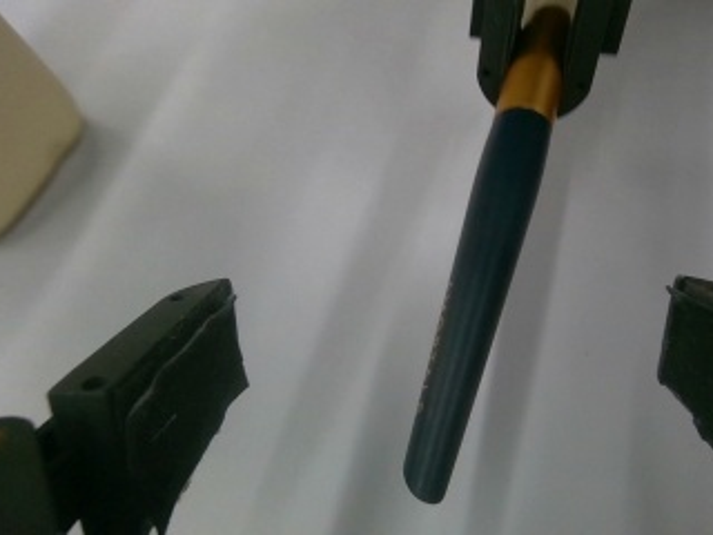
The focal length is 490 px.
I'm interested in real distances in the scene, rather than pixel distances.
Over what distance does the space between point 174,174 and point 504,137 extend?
0.152 metres

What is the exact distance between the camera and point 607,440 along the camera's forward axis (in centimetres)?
15.2

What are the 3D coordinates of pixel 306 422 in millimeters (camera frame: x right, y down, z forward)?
(-17, 53, 168)

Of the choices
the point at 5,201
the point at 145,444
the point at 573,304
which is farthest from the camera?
the point at 5,201

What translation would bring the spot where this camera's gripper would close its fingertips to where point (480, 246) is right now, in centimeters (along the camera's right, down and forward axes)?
(0.9, -1.3, 0.0)

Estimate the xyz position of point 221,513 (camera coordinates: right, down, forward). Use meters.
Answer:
(-0.043, 0.080, 0.160)

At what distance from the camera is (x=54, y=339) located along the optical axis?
193 mm

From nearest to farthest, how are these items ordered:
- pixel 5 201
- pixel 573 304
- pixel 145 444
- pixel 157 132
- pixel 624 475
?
pixel 145 444 → pixel 624 475 → pixel 573 304 → pixel 5 201 → pixel 157 132

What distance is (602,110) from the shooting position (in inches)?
8.07

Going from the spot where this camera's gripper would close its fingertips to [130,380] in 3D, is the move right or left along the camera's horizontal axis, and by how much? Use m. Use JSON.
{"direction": "left", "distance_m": 0.049}

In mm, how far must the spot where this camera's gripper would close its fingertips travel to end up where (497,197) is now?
29

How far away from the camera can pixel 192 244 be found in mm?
203

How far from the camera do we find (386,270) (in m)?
0.187

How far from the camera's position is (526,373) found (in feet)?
0.539

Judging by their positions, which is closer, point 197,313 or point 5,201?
point 197,313

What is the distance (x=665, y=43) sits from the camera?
21.6 cm

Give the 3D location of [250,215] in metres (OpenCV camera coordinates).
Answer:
(-0.043, -0.022, 0.206)

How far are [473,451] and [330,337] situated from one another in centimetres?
6.3

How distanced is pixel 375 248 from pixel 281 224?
40mm

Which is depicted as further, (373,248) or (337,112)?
(337,112)

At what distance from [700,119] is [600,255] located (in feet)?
0.276

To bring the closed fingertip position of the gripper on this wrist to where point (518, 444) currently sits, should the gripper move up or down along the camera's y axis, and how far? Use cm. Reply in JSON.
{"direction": "down", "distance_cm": 5.1}

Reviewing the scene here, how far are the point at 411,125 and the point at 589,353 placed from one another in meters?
0.121

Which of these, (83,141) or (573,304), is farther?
(83,141)

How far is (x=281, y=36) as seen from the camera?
247 millimetres

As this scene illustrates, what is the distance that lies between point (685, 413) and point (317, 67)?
21.1 centimetres

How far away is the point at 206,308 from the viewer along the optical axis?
0.086 metres
